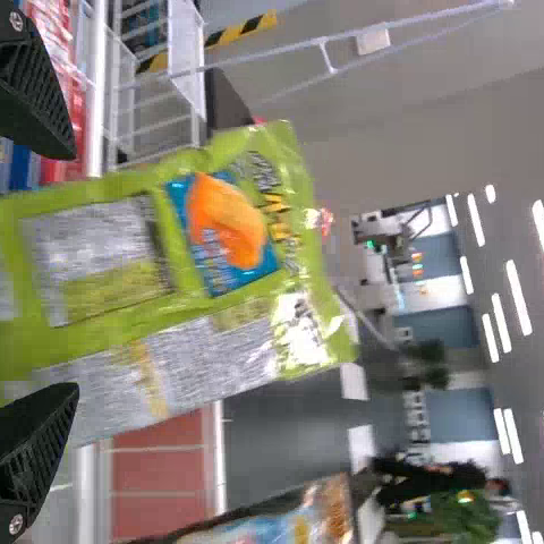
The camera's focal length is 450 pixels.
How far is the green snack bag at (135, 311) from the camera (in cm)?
21.7
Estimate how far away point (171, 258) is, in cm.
21.5
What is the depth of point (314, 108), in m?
1.724
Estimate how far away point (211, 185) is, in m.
0.224
